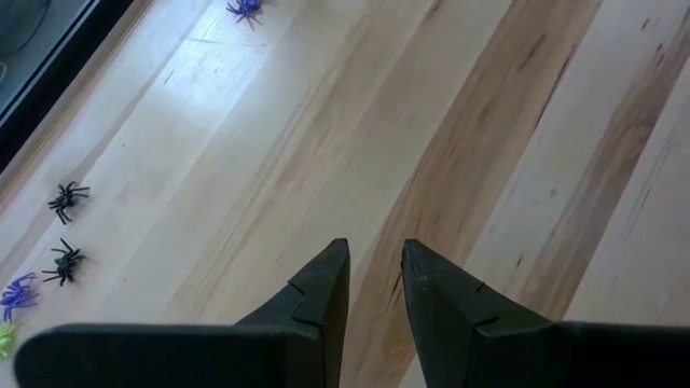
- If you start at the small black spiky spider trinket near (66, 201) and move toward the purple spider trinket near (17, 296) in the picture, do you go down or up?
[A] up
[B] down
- [B] down
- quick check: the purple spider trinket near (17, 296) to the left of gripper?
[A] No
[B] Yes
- [B] Yes
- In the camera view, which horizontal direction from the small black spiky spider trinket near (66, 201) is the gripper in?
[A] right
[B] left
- [A] right
